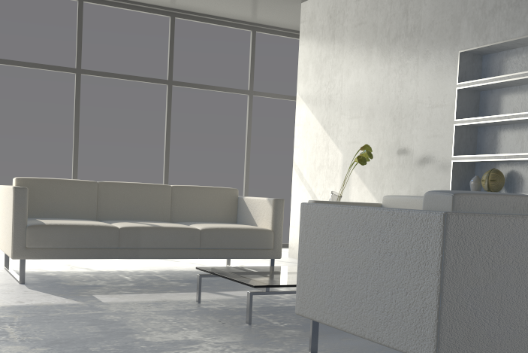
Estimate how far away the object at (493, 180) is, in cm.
447.5
